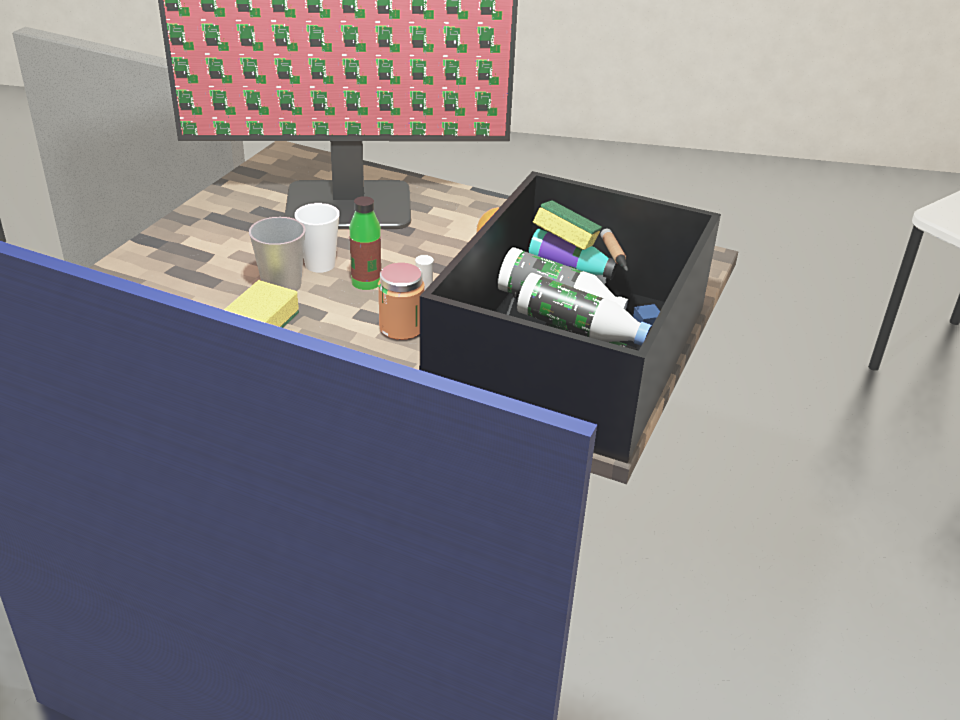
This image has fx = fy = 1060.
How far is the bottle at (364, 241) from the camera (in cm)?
172.1
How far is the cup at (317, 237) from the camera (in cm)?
170.9
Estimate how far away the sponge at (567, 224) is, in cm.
156.5
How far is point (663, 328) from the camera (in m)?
1.339
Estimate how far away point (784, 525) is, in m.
2.332
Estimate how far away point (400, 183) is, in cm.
194.7
